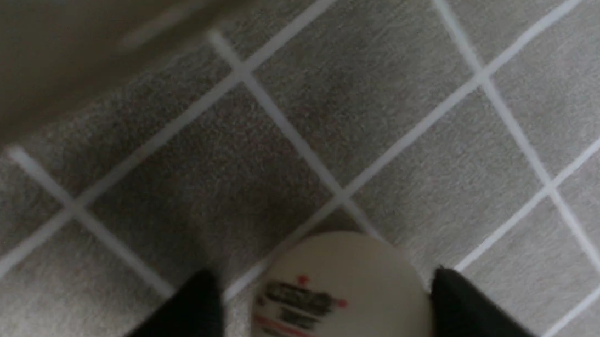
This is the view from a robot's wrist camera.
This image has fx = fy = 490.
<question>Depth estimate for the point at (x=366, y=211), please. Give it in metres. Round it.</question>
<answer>0.12 m</answer>
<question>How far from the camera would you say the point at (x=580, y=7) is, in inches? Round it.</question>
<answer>5 in</answer>
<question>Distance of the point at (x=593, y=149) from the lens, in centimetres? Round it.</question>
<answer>13 cm</answer>
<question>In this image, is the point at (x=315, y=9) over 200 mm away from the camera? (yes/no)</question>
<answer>no</answer>
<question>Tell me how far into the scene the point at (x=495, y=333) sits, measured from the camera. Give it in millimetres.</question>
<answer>84 mm</answer>
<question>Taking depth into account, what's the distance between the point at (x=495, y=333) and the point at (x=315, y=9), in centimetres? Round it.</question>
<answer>7 cm</answer>
